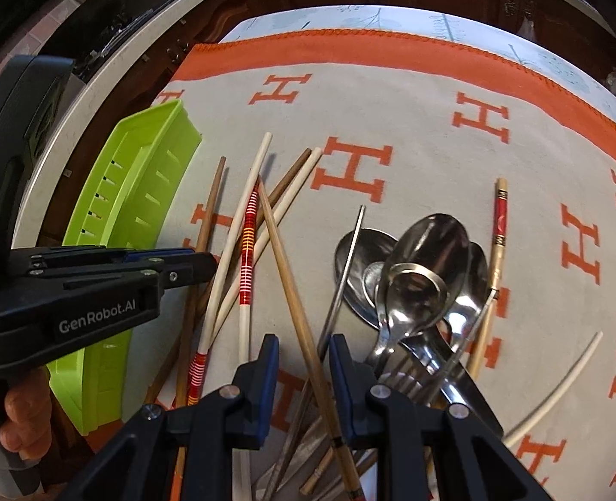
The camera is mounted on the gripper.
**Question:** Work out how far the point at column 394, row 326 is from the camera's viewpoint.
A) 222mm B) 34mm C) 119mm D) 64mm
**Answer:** C) 119mm

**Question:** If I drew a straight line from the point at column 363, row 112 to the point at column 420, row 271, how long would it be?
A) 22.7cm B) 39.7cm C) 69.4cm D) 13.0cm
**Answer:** D) 13.0cm

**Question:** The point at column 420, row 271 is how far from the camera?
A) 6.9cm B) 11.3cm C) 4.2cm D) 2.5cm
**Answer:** B) 11.3cm

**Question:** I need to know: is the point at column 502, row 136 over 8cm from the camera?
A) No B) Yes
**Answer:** B) Yes

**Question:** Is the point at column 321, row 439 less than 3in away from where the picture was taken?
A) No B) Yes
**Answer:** A) No

